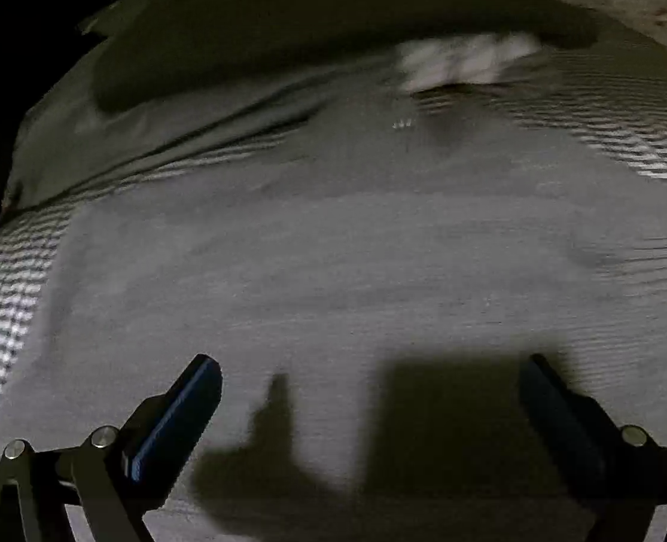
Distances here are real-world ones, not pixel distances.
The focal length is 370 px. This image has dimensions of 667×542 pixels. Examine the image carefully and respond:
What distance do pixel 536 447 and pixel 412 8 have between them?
1.214ft

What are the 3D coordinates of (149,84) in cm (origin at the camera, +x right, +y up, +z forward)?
(-18.4, 17.7, 29.2)

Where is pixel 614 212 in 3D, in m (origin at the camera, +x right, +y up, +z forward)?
(0.171, 0.036, 0.175)

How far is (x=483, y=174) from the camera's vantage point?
21.0 centimetres

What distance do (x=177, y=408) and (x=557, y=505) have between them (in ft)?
0.445

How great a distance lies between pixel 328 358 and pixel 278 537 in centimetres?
8.2

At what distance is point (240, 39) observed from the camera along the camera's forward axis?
0.290m

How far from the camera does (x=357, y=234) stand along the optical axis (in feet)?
0.649

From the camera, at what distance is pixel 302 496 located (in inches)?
4.86

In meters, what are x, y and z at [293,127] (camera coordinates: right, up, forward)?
(-0.034, 0.113, 0.275)

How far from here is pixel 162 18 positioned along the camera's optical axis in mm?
316

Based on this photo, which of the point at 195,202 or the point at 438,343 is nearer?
the point at 438,343

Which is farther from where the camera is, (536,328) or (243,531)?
(536,328)

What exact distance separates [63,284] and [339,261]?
0.661ft

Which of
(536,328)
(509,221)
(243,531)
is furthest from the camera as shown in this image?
(509,221)

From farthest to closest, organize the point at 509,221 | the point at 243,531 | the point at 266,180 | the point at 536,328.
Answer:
the point at 266,180 → the point at 509,221 → the point at 536,328 → the point at 243,531

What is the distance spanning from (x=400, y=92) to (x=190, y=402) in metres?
0.278

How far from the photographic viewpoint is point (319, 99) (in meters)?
0.280

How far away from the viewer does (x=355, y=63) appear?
0.294 metres

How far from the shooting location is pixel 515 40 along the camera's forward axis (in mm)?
294

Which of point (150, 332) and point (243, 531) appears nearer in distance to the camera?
point (243, 531)

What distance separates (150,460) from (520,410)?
13.3cm

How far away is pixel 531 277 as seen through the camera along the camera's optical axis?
0.163 m
